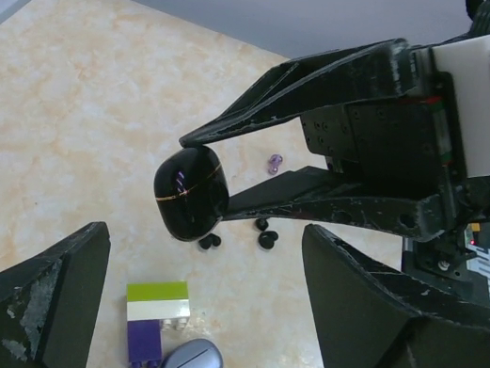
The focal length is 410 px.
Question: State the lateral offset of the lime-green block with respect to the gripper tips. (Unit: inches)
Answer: 2.5 inches left

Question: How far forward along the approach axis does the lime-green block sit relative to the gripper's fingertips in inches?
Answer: 4.1 inches

